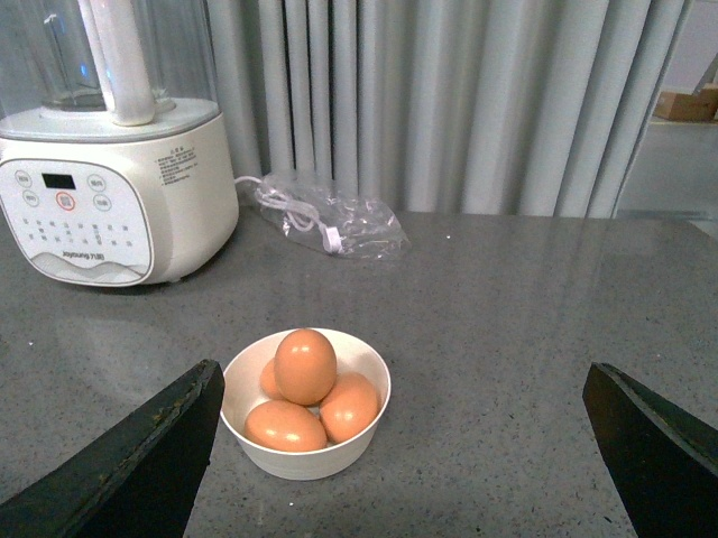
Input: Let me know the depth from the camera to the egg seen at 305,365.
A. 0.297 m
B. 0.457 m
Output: A
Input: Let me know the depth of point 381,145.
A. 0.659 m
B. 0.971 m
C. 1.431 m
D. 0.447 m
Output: A
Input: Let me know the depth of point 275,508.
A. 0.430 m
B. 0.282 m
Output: B
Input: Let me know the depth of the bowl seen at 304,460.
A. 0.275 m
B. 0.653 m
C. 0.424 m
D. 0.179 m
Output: A
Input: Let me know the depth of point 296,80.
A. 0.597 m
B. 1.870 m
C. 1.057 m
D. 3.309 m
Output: A
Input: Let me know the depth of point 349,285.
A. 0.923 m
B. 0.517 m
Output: B
